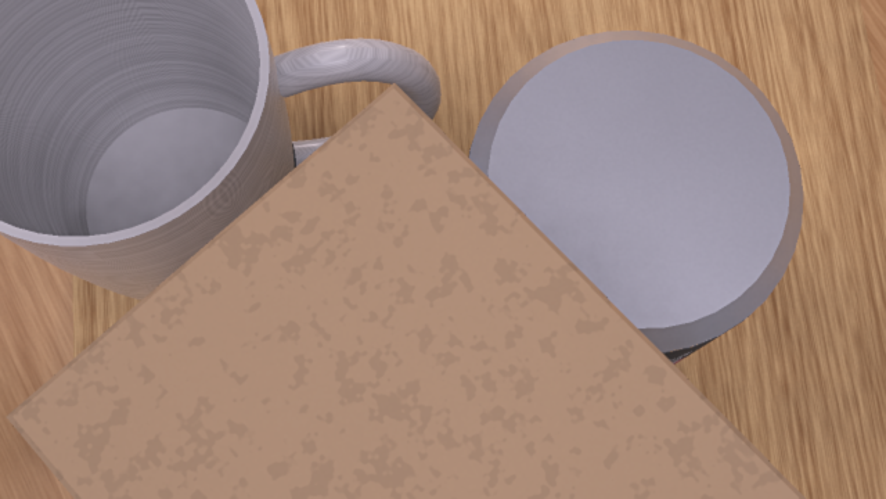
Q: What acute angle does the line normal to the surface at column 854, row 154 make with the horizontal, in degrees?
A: 90°
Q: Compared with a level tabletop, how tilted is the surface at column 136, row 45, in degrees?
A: 85°
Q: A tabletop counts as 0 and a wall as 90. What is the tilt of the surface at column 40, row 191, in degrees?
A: 85°
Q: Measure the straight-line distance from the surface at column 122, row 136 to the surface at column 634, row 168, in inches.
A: 7.3 inches
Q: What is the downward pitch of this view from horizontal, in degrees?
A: 76°
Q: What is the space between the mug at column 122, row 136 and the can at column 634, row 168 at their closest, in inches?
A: 0.9 inches
